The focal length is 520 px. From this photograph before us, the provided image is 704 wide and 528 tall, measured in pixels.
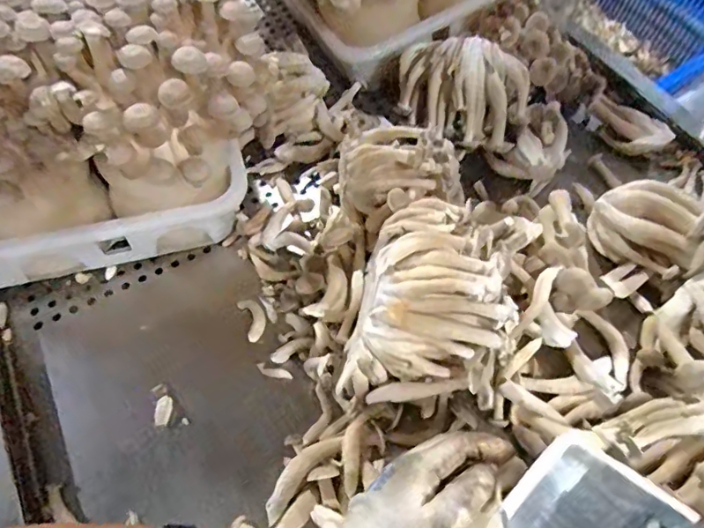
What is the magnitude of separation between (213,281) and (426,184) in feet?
0.901

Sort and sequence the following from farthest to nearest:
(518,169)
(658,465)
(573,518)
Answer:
(518,169) → (658,465) → (573,518)

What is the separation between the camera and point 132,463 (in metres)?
0.511

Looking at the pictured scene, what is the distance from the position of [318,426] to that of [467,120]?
391mm

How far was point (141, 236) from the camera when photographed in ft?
1.900

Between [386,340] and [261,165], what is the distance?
1.182ft

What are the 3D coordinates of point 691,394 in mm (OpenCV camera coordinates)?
(316, 122, 476)

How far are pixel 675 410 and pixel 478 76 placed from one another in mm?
406

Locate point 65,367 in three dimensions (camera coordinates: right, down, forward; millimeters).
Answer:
(-313, 113, 577)

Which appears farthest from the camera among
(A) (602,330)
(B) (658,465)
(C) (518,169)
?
(C) (518,169)

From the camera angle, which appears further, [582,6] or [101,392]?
[582,6]

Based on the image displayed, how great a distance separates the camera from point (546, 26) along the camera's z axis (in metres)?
0.653

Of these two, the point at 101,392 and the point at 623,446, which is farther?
the point at 101,392

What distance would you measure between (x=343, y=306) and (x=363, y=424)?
118 mm

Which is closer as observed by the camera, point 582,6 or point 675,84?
point 675,84

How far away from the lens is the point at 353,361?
0.464 m

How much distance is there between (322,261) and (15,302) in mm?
358

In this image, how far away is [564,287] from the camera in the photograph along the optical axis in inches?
20.60

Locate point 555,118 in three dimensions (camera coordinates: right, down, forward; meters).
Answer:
(0.256, -0.183, 0.649)

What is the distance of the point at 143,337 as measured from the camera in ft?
1.936

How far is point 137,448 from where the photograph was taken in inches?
20.33

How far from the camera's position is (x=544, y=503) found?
35.8cm

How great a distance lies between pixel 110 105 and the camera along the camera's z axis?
1.431 ft
